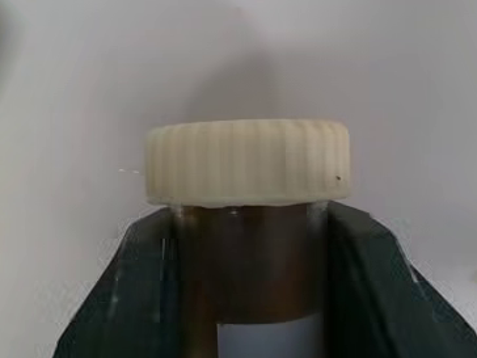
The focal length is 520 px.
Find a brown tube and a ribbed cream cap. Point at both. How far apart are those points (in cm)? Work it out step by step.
Brown tube: pixel (254, 295), depth ≈ 7.9 cm
Ribbed cream cap: pixel (248, 160), depth ≈ 7.6 cm
Offset across the image ≈ 2.1 cm
Depth offset = 7.9 - 7.6 = 0.3 cm
Distance = √(offset across the image² + depth offset²) = √(2.1² + 0.3²) = 2.1 cm
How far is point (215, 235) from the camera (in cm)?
8.1
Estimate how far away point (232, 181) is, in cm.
7.6
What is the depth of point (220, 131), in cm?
7.8
